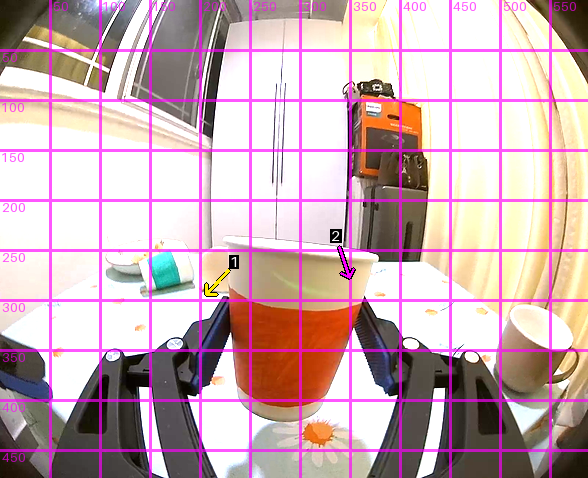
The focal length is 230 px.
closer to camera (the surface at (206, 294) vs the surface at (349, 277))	The surface at (349, 277).
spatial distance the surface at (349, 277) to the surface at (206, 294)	12.8 inches.
